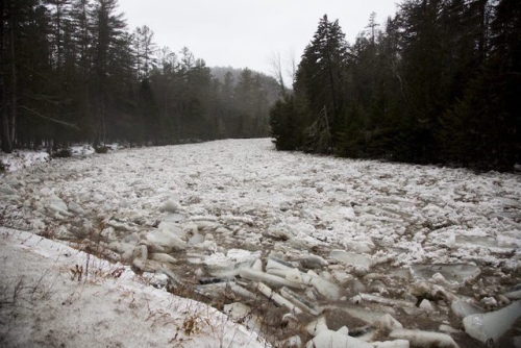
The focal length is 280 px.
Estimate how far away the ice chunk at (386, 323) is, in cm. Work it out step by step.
Edge pixels: (374, 324), (401, 324)
Physical span ≈ 29.4 cm
Span in pixels = 401 − 374 = 27 px
Depth = focal length × physical span / span in pixels = 280 × 29.4 / 27 = 304.9 cm
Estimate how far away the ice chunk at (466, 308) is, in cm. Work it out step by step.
Edge pixels: (452, 300), (479, 313)
Physical span ≈ 34.9 cm
Span in pixels = √((479 − 452)² + (313 − 300)²) = 30 px
Depth = focal length × physical span / span in pixels = 280 × 34.9 / 30 = 325.7 cm
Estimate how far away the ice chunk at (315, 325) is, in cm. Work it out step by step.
Edge pixels: (306, 330), (326, 321)
Physical span ≈ 23.2 cm
Span in pixels = √((326 − 306)² + (330 − 321)²) = 22 px
Depth = focal length × physical span / span in pixels = 280 × 23.2 / 22 = 295.3 cm
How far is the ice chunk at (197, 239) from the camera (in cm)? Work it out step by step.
Edge pixels: (188, 242), (204, 236)
Physical span ≈ 31.6 cm
Span in pixels = √((204 − 188)² + (242 − 236)²) = 17 px
Depth = focal length × physical span / span in pixels = 280 × 31.6 / 17 = 520.5 cm
